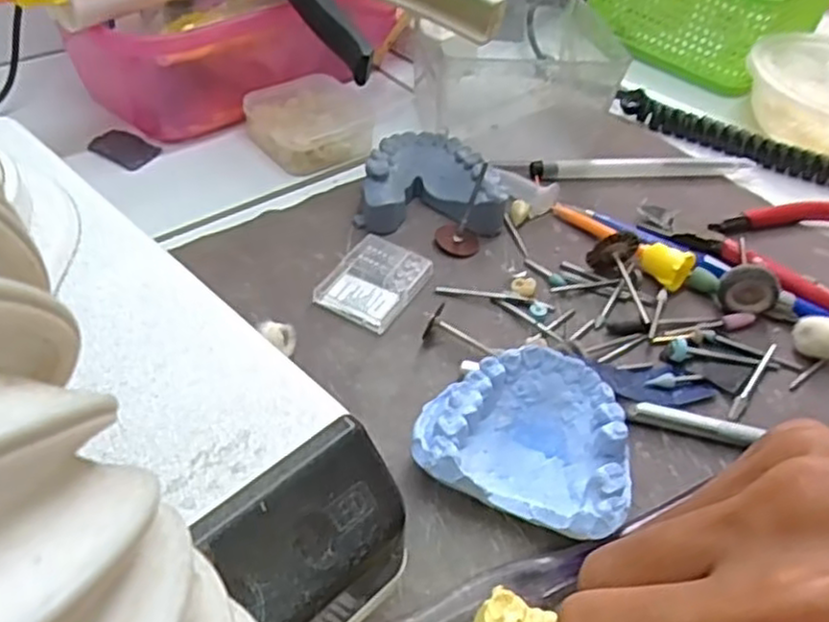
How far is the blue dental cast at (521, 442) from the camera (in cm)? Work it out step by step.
Edges: (410, 448), (629, 448)
Actual size: about 7.4 cm
Size in the image = 629 - 410 = 219 px
Focal length: about 730 px
Distance from the camera = focal length * actual size / size in the image = 730 * 7.4 / 219 = 24.7 cm
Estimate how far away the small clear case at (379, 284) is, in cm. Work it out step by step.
Edges: (312, 300), (432, 265)
Actual size: about 5.3 cm
Size in the image = sqrt((432 - 312)^2 + (300 - 265)^2) = 125 px
Distance from the camera = focal length * actual size / size in the image = 730 * 5.3 / 125 = 31.0 cm
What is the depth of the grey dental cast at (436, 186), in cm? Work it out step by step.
Edges: (361, 197), (508, 197)
Actual size: about 7.0 cm
Size in the image = 508 - 361 = 147 px
Distance from the camera = focal length * actual size / size in the image = 730 * 7.0 / 147 = 34.8 cm
